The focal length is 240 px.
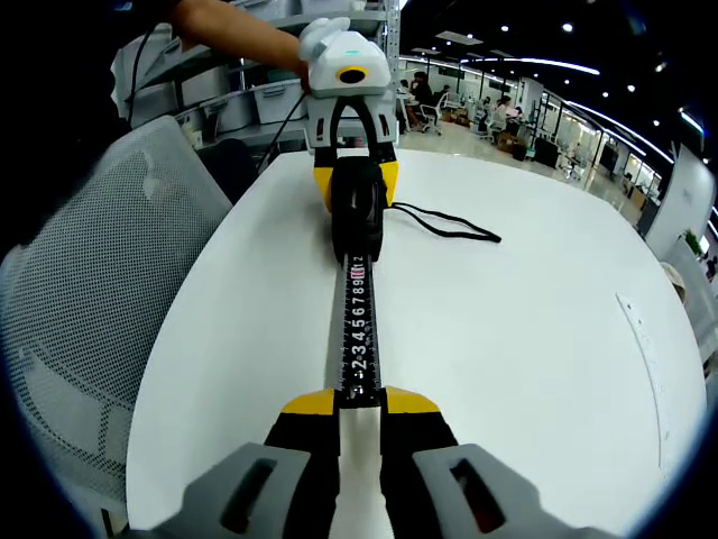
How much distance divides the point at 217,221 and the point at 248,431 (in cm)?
30.2

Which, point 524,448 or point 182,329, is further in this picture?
point 182,329

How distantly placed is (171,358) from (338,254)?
0.185 m

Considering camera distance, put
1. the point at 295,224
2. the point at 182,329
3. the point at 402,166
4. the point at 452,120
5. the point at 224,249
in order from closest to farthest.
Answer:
1. the point at 182,329
2. the point at 224,249
3. the point at 295,224
4. the point at 402,166
5. the point at 452,120

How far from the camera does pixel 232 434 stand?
0.117 meters

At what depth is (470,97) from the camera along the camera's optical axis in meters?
4.130

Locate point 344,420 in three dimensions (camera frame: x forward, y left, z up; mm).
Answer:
(133, 12, -92)

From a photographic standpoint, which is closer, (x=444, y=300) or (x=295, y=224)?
(x=444, y=300)

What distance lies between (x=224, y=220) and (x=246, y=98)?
1.187m

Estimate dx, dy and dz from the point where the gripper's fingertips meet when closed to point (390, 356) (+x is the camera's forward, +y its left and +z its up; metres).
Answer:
(0.040, -0.016, 0.004)

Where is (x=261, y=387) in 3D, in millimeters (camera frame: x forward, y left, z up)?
(144, 72, -78)

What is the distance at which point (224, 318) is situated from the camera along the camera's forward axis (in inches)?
7.16

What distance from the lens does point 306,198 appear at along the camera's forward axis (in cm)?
32.3

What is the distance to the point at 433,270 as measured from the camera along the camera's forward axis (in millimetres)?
227

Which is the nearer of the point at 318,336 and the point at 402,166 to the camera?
the point at 318,336

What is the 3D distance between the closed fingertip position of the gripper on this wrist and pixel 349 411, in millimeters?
31

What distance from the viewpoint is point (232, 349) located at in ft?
0.532

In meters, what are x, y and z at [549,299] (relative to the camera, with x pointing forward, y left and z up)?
(0.201, -0.204, -0.024)

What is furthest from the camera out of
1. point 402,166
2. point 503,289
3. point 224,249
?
point 402,166

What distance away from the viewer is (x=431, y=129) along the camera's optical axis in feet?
12.703

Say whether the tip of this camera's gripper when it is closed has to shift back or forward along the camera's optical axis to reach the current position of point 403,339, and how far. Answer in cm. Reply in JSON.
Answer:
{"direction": "forward", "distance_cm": 5.0}

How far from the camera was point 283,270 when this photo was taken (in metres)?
0.223

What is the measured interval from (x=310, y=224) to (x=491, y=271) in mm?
216

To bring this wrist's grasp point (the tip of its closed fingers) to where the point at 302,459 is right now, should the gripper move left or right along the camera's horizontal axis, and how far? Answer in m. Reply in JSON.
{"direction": "left", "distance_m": 0.022}

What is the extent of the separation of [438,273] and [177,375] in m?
0.257

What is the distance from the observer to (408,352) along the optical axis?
0.168 metres

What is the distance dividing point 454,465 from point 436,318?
0.146m
